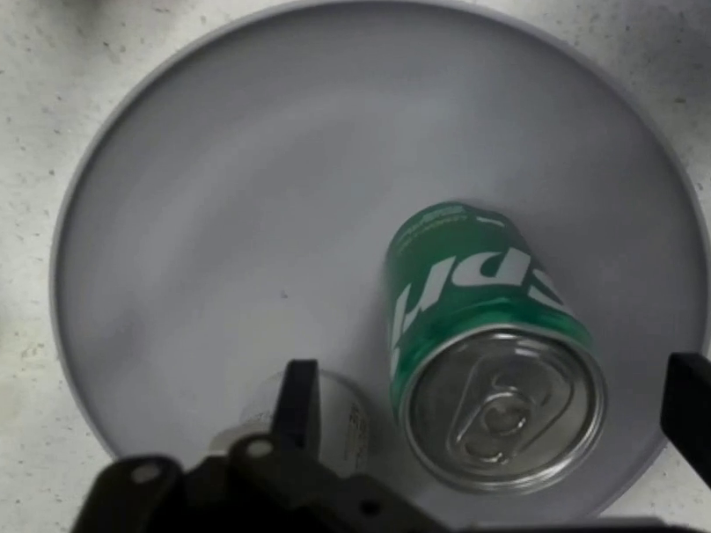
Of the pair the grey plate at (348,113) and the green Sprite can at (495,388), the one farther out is the grey plate.
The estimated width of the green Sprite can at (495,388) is 51 mm.
